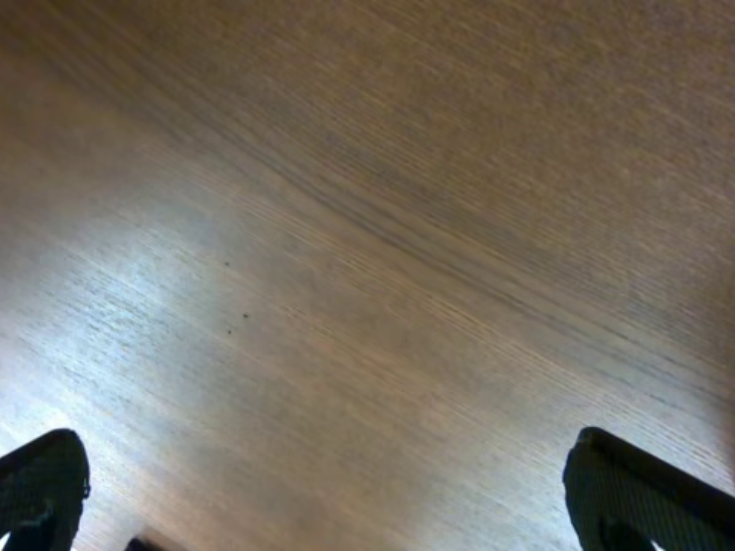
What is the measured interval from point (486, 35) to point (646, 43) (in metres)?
0.063

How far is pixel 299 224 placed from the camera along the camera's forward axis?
10.49 inches

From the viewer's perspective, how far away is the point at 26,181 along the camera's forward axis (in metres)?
0.298

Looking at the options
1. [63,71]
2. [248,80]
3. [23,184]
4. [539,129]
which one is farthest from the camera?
[23,184]

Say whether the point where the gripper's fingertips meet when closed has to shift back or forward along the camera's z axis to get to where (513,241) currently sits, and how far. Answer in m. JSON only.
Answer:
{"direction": "forward", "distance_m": 0.149}

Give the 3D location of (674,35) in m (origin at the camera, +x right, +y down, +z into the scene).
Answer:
(0.122, -0.095, 0.204)

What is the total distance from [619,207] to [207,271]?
218mm

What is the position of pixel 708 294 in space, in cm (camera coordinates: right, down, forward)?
(15.4, 0.9, 23.3)

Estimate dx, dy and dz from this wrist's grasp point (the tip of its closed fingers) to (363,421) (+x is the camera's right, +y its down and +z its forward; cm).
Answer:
(0.4, 5.4, 20.5)

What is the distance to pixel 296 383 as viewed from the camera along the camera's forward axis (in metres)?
0.301

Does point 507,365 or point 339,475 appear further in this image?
point 339,475

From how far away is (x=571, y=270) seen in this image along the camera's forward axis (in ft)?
0.797

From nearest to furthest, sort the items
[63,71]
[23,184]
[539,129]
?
[539,129] → [63,71] → [23,184]

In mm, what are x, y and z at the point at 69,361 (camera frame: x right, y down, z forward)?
(-213, 62, 341)

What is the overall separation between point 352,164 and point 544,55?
9.7 centimetres

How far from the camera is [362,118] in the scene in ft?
0.791

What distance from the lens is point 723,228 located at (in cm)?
22.3

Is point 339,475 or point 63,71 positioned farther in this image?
point 339,475

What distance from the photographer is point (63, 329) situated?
0.331 metres

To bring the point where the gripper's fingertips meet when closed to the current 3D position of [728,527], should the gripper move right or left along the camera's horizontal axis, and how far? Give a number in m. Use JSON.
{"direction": "right", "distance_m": 0.050}

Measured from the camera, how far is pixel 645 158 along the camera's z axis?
22.1 cm

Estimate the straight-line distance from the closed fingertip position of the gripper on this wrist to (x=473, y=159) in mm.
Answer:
176

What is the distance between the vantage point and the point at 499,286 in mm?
253

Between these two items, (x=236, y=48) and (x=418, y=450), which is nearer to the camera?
(x=236, y=48)

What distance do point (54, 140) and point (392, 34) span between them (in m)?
0.208

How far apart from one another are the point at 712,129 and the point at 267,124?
0.198 meters
